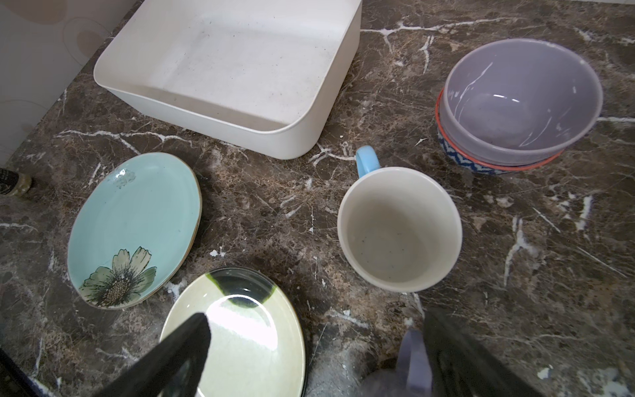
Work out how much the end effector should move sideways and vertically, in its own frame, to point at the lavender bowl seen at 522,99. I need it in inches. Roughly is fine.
Right 8 in, up 3 in
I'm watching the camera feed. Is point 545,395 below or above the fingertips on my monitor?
Below
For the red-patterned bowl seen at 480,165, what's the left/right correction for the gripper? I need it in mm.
Right 156 mm
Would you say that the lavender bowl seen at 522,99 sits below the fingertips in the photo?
No
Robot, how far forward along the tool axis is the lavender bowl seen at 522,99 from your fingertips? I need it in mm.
183 mm
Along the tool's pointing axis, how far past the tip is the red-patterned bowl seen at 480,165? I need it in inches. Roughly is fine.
5 in
